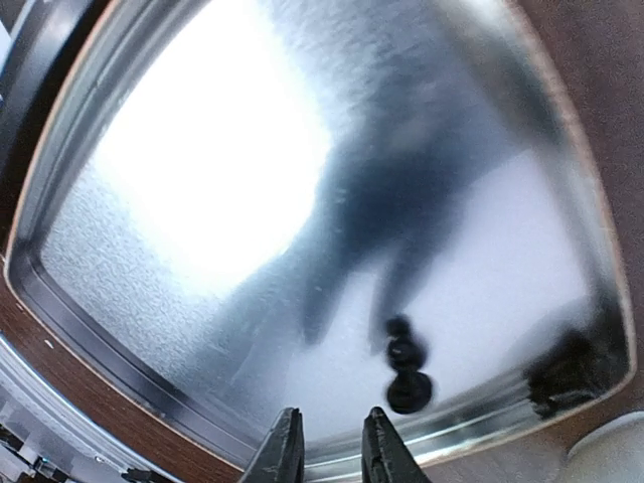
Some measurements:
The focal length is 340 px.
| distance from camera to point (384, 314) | 0.09 meters |
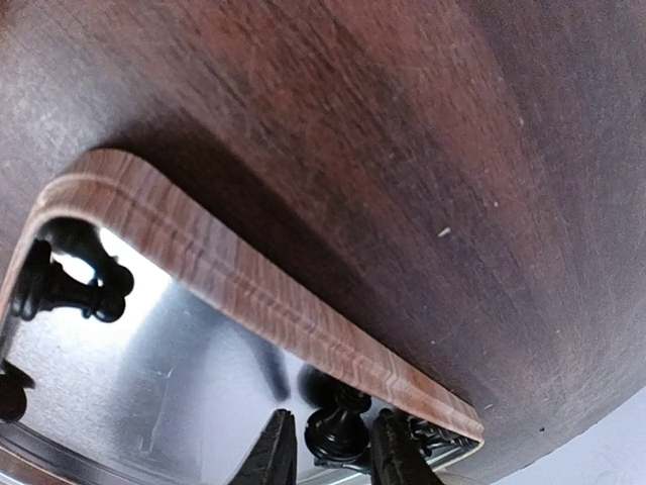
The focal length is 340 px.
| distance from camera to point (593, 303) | 0.10 meters |
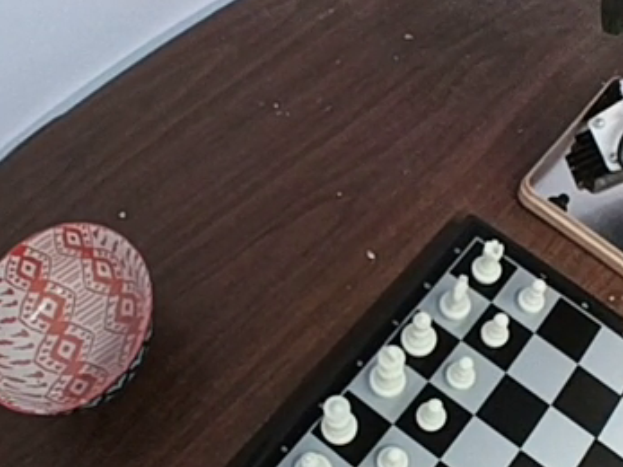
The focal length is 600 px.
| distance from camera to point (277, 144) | 0.45 meters |
